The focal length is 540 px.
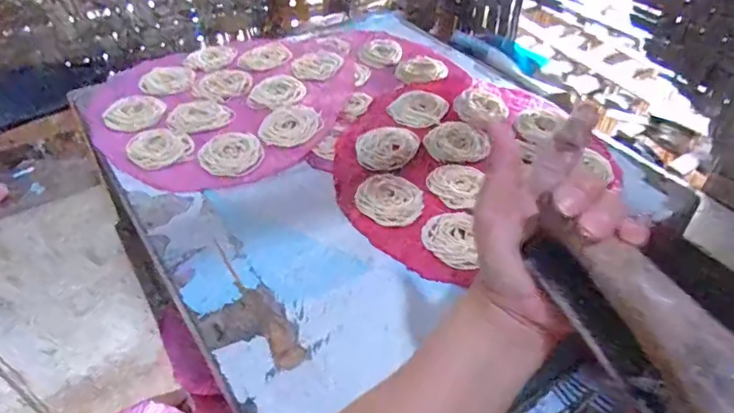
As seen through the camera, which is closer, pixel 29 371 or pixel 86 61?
pixel 86 61

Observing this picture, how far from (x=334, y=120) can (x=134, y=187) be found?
0.250 m

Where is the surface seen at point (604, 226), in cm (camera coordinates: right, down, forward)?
(11.4, 0.9, 26.1)

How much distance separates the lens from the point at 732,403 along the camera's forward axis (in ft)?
0.711

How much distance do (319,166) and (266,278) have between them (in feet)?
0.562

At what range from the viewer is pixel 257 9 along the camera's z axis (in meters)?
1.043

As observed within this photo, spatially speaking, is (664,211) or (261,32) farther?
(261,32)

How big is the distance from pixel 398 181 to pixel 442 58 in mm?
307

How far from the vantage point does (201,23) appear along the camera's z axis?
100.7 centimetres

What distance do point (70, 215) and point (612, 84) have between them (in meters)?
0.987

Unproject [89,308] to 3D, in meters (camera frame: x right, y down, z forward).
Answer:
(-0.548, 0.201, 1.075)

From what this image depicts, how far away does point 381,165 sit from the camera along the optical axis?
24.78 inches

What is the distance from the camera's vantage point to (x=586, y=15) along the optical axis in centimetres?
115.8

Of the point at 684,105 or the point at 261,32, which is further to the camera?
the point at 261,32

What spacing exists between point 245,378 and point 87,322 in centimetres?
81.9

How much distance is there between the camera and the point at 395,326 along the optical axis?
18.73 inches

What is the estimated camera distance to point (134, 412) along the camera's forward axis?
4.342 ft

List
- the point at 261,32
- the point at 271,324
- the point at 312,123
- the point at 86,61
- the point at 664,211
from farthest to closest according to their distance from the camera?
the point at 261,32
the point at 86,61
the point at 312,123
the point at 664,211
the point at 271,324

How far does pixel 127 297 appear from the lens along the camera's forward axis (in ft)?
3.675

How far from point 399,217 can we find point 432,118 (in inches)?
7.00

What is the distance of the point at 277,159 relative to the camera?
63.6cm

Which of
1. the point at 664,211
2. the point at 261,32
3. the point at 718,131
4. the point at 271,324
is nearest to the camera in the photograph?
the point at 271,324

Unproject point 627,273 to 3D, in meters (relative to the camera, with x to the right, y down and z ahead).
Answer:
(0.122, 0.031, 0.255)
